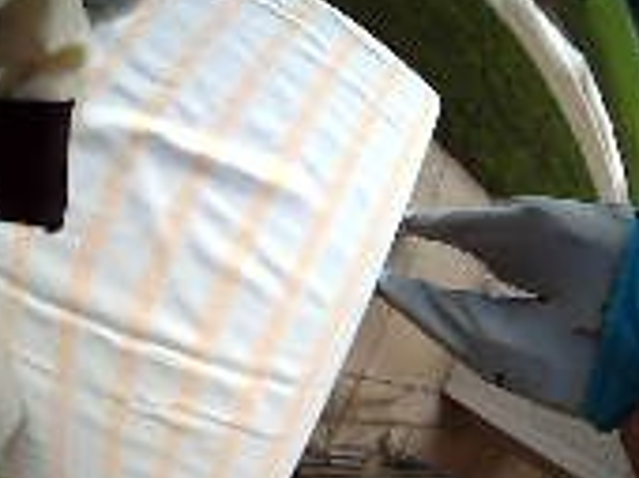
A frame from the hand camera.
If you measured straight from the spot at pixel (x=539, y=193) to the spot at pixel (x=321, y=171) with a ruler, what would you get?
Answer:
225.8 centimeters
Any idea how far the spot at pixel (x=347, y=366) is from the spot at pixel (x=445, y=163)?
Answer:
111.2 centimeters
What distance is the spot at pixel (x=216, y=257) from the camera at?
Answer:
25.1 centimeters
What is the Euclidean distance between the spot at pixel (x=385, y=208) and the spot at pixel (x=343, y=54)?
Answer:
18.5 centimeters
